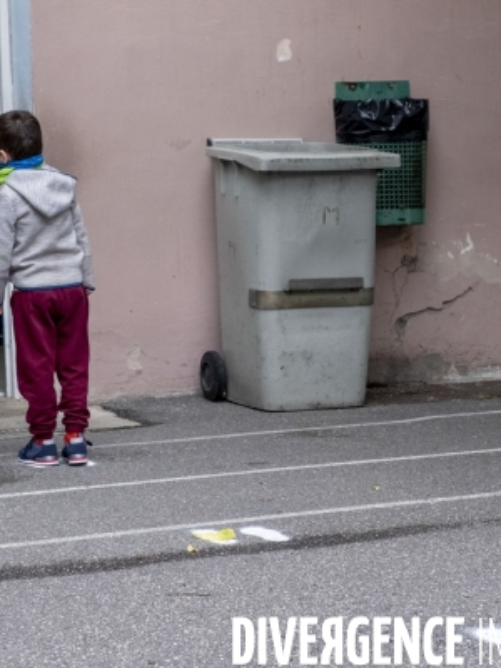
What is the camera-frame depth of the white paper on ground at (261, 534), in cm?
949.1
